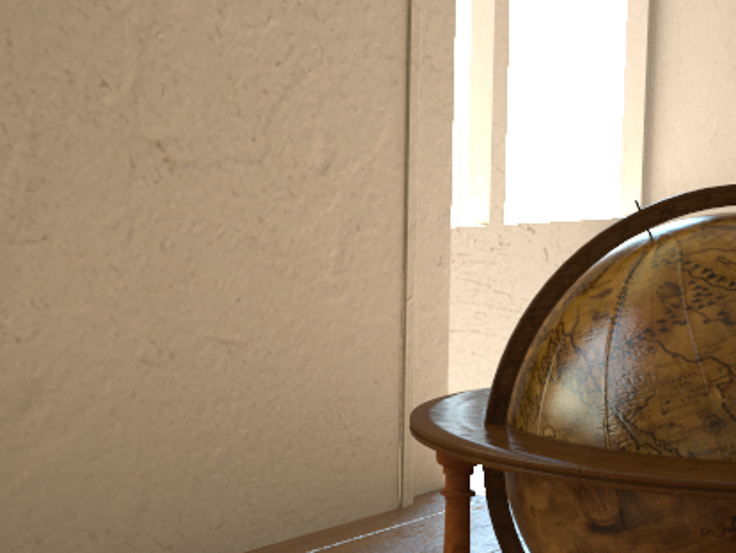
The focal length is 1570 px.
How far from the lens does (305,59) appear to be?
619 cm

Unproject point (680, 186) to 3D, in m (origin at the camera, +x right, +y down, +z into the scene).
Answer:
(2.04, -0.58, 10.79)

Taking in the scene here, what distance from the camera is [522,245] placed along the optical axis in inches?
379

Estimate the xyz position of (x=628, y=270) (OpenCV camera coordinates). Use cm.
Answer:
(48, -1, 301)

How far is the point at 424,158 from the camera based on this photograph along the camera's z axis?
7.07m

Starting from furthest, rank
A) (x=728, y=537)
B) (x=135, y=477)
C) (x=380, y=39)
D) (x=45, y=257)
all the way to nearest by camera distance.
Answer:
(x=380, y=39)
(x=135, y=477)
(x=45, y=257)
(x=728, y=537)

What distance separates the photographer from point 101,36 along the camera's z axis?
5.28m

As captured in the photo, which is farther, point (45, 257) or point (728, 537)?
point (45, 257)

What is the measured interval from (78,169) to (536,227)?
4942 millimetres

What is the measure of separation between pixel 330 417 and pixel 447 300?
3.57ft

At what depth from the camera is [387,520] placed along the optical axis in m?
6.63

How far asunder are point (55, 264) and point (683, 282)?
2752 mm

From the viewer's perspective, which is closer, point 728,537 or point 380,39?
point 728,537

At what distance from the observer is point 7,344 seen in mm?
4984

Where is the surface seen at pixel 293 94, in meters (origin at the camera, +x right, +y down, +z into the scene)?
(-0.29, -0.70, 6.14)

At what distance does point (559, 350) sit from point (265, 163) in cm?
317

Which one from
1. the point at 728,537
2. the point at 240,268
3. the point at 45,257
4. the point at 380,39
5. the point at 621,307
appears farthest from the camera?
the point at 380,39

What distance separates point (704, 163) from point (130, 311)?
6.09 m

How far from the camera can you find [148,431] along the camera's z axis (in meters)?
5.55

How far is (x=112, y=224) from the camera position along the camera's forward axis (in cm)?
536

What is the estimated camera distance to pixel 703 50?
10660mm

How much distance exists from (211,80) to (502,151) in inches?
152

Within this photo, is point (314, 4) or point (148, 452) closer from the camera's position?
point (148, 452)
